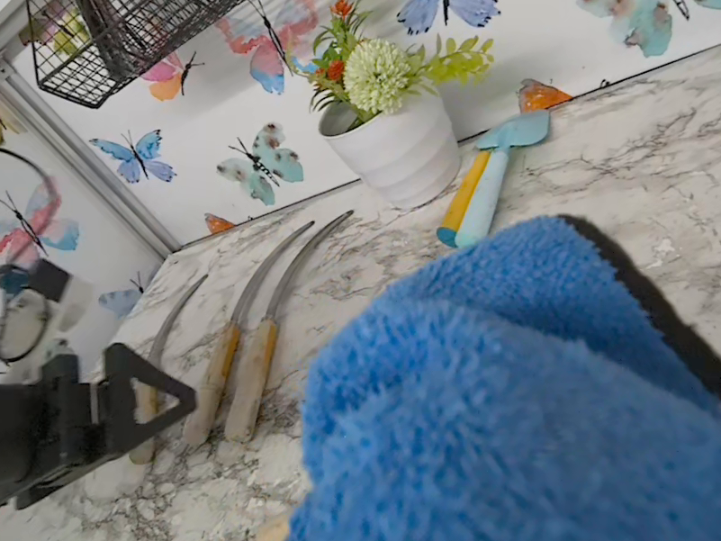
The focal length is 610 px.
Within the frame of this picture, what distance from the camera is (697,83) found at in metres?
0.497

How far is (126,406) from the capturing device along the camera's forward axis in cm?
39.2

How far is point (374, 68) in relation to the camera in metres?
0.512

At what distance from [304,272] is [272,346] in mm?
103

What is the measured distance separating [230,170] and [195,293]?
17.2cm

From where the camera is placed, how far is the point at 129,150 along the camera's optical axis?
0.902 meters

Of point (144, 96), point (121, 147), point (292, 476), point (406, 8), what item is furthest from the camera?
point (121, 147)

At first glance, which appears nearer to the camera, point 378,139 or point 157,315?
point 378,139

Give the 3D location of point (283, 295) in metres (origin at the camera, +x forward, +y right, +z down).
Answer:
(0.676, -0.084, 0.021)

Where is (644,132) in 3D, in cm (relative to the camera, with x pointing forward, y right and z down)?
(49.7, 23.8, -11.0)

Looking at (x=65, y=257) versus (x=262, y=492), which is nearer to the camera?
(x=262, y=492)

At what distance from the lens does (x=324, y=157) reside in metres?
0.797

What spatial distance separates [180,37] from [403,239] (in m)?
0.292

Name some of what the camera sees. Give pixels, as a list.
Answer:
- rag (572, 473)

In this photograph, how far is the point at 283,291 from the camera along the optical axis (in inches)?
26.37

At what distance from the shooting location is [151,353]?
75.9 centimetres

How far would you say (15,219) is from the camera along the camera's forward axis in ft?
2.826

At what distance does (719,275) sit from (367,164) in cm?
31.8
